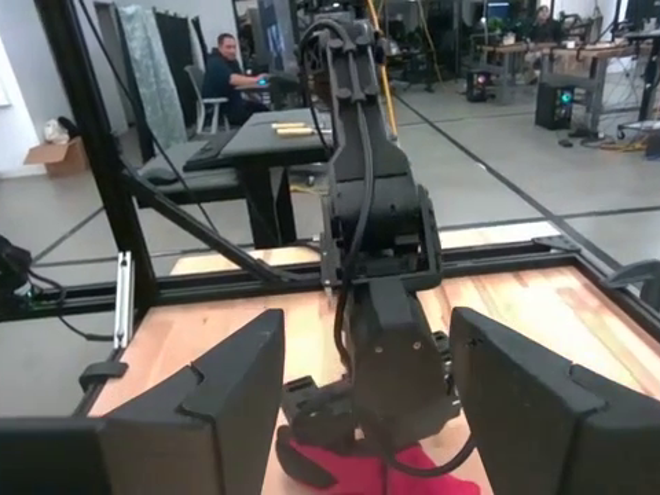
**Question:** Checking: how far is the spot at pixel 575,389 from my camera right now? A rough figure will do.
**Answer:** around 7 centimeters

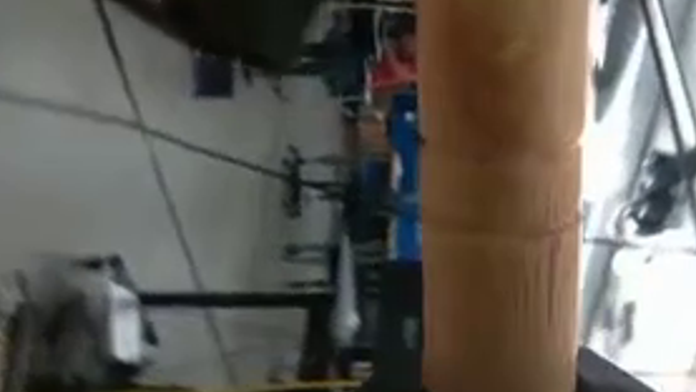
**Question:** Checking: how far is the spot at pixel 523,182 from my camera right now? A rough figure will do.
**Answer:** around 8 centimeters

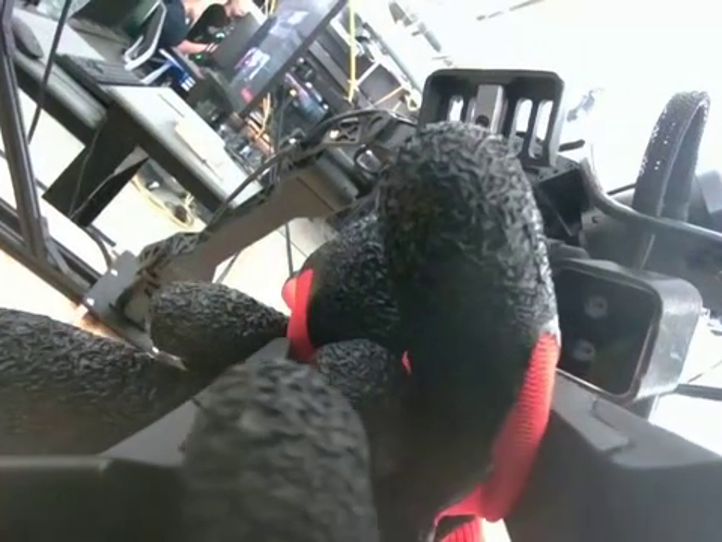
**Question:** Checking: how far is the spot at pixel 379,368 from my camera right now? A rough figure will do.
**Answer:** around 8 centimeters

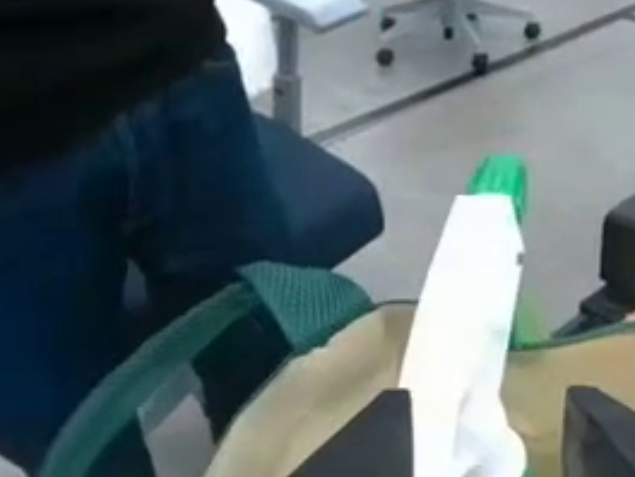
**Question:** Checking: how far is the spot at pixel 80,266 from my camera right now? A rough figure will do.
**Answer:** around 65 centimeters

